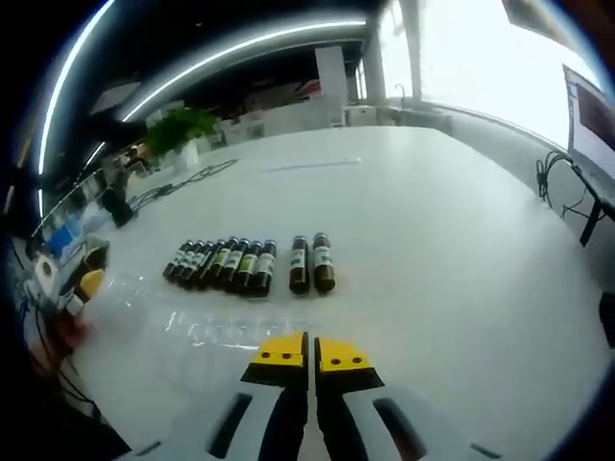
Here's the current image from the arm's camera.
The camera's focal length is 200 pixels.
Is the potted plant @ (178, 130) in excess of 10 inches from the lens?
yes
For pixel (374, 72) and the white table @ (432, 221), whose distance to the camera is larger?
pixel (374, 72)
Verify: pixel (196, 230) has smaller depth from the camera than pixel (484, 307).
no
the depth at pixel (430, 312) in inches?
around 5.6 inches
